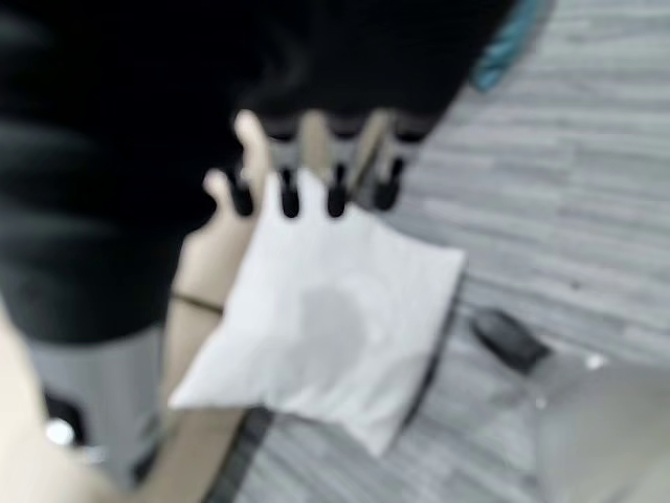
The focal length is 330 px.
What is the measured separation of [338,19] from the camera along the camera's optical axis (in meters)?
0.070

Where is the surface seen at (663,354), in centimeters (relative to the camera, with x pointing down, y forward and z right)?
(13.1, 48.9, 51.6)

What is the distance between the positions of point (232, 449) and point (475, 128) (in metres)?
0.927

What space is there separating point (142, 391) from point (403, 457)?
0.638 m

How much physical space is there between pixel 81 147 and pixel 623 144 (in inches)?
32.98

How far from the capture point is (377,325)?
55.1 centimetres

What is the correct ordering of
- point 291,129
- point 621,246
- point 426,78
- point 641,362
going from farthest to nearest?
point 621,246 → point 641,362 → point 291,129 → point 426,78

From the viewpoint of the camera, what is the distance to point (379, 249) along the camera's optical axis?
58.1 cm

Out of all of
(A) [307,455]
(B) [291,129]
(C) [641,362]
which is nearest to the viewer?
(B) [291,129]

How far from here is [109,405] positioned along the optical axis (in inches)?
3.43

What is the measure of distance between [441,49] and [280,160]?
95mm

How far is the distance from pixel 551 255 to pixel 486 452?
0.360 metres

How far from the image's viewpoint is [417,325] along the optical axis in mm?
568

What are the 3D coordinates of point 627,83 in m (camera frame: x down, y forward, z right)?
(-0.356, 0.629, 0.596)

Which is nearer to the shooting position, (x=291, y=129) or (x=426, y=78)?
(x=426, y=78)

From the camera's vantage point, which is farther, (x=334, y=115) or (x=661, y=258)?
(x=661, y=258)

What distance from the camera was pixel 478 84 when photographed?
76.2cm

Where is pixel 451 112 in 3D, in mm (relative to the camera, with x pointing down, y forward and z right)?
(-367, 786, 314)

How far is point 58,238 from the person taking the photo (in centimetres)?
6.1

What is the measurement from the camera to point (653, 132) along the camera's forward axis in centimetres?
58.7

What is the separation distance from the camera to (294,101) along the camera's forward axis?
94 millimetres

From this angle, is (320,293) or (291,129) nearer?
(291,129)

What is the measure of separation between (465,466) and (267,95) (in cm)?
65.7
